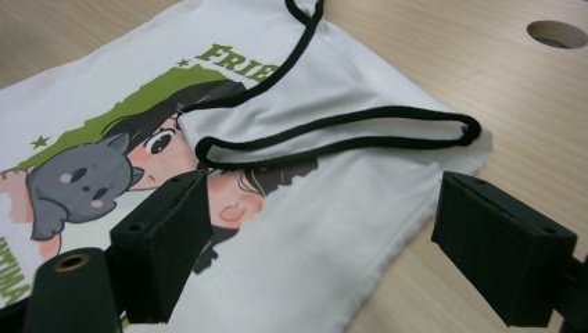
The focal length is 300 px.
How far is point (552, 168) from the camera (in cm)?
19.0
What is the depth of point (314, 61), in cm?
24.5
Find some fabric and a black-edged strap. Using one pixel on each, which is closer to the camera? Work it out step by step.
Fabric: pixel (316, 218), depth ≈ 17.3 cm
Black-edged strap: pixel (405, 113), depth ≈ 20.4 cm
Depths: 17.3 < 20.4
Closer: fabric
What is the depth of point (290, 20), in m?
0.302
